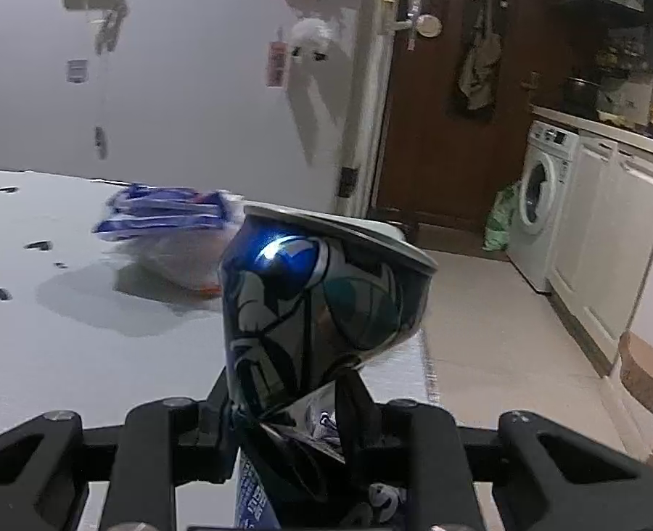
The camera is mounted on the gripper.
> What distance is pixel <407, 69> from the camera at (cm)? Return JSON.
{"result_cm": 306.2}
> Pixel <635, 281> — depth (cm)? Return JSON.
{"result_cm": 171.7}
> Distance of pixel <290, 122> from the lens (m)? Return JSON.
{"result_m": 1.196}
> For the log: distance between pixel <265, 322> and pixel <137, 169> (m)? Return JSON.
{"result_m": 1.253}
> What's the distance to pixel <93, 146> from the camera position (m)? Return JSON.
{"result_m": 1.245}
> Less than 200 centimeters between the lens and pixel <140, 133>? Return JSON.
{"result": true}
